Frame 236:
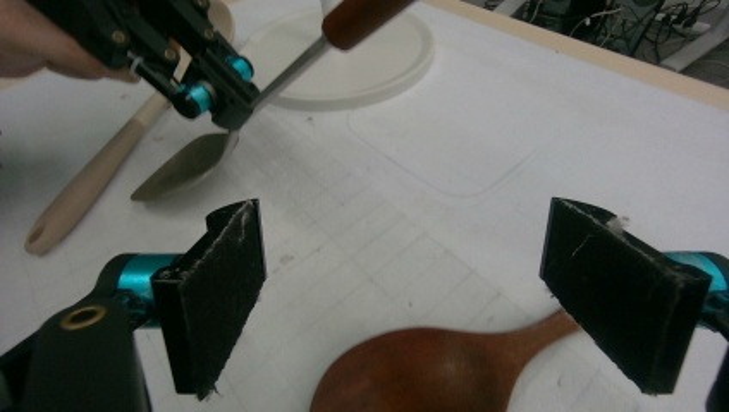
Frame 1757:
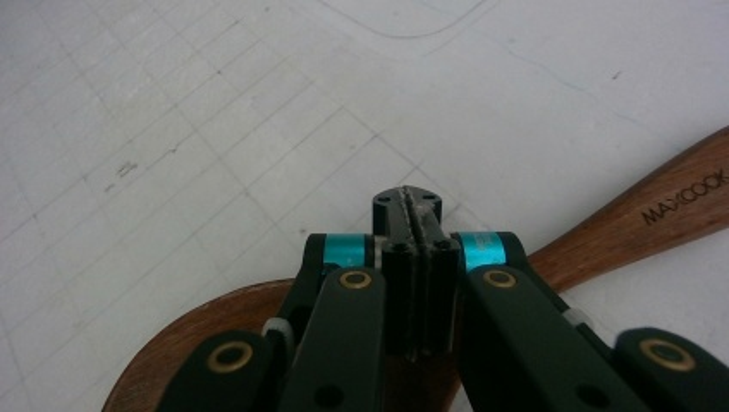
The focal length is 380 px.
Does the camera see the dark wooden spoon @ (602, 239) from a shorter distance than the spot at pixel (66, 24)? Yes.
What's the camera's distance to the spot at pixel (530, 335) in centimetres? I'd estimate 5.4 cm.
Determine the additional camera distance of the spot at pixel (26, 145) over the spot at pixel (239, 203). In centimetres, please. Around 3.4 cm deeper.
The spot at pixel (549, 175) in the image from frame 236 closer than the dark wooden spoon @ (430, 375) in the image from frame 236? No.
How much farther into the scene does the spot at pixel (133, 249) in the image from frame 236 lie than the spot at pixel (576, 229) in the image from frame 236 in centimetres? The gap is 17.0 cm.
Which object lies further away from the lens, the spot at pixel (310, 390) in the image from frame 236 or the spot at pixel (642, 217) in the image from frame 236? The more distant is the spot at pixel (642, 217) in the image from frame 236.
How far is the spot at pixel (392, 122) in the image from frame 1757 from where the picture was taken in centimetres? The spot at pixel (392, 122) in the image from frame 1757 sits about 13.6 cm away.
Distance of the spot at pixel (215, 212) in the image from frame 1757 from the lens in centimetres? Maybe 13.4 cm.
